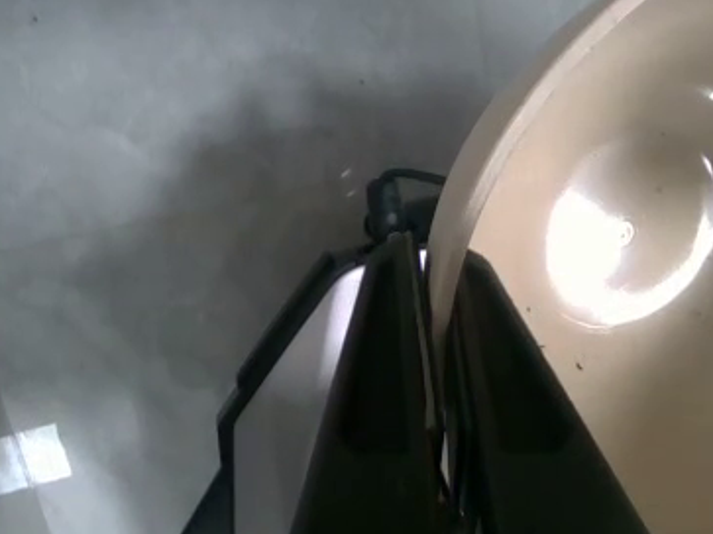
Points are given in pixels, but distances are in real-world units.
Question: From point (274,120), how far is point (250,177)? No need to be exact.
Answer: Around 62 mm

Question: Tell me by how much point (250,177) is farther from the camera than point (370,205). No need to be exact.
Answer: Around 178 mm

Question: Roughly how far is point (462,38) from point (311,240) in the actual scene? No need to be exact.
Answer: Around 260 mm

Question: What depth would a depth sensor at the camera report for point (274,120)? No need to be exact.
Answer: Around 647 mm

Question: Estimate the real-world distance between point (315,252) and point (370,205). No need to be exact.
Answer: Around 214 mm

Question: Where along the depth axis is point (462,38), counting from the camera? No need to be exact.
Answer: Around 656 mm

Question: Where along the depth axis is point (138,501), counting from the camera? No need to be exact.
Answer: Around 727 mm

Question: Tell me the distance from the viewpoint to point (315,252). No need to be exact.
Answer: Around 683 mm

